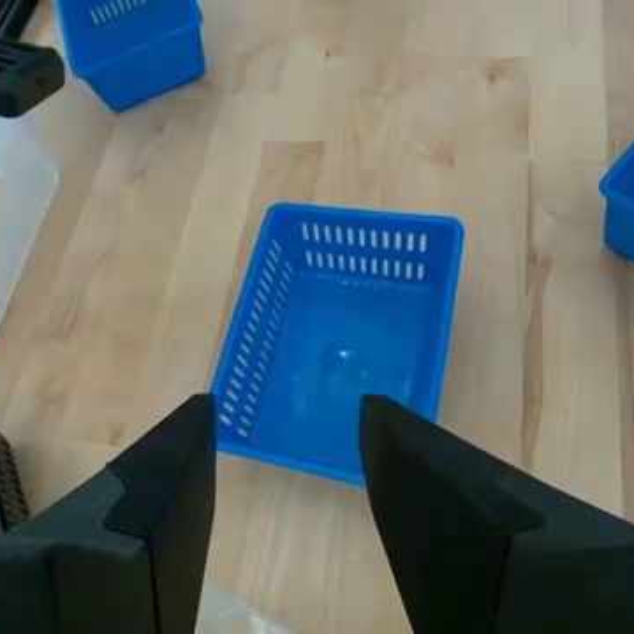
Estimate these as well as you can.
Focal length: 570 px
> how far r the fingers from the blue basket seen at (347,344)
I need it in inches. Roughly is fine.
10
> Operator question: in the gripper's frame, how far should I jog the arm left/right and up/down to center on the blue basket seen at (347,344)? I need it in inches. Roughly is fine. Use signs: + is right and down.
(2, 3)
